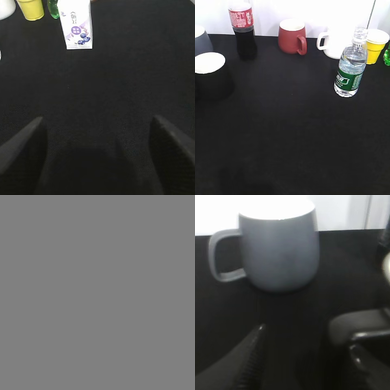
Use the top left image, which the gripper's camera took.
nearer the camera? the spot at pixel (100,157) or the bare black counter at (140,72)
the spot at pixel (100,157)

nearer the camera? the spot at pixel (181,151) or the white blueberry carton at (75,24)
the spot at pixel (181,151)

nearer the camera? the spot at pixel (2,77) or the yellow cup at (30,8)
the spot at pixel (2,77)

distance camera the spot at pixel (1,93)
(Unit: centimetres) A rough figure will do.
34 centimetres

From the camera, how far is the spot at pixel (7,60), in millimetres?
388 millimetres

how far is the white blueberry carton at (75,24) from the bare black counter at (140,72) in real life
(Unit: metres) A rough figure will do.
0.15 metres

